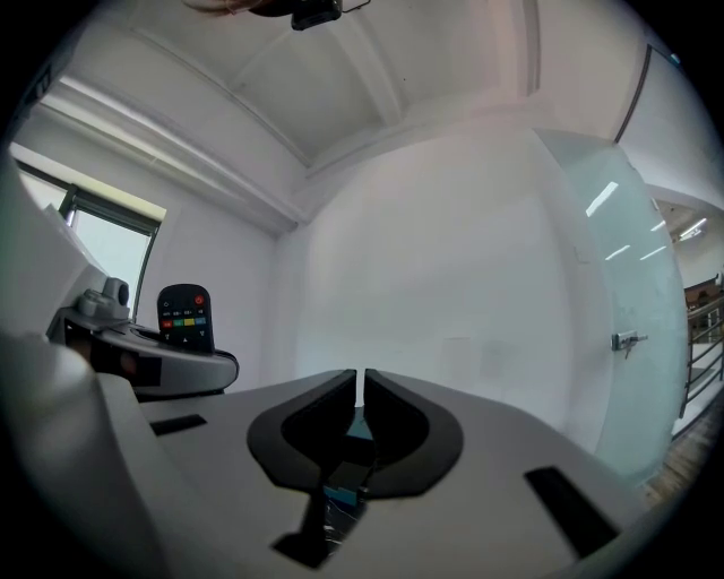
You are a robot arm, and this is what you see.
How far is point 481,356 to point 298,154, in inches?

113.6

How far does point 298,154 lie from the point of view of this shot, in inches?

75.7

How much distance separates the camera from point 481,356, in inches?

26.4

